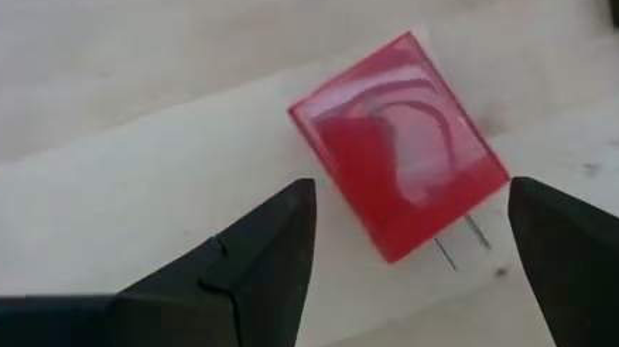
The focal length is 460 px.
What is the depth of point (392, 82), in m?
0.14
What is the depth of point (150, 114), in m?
0.16
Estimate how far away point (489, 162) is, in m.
0.14
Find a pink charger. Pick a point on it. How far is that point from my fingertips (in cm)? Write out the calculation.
Where the fingertips would meet: pixel (410, 193), depth ≈ 11.0 cm
Pink charger: pixel (413, 165), depth ≈ 13.3 cm
Forward = object depth - fingertip depth = 13.3 - 11.0 = 2.3 cm
Right of the fingertips ≈ 0.3 cm
Down from the fingertips ≈ -0.4 cm
Distance = √(forward² + right² + down²) = √(2.3² + 0.3² + (-0.4)²) = 2.4 cm
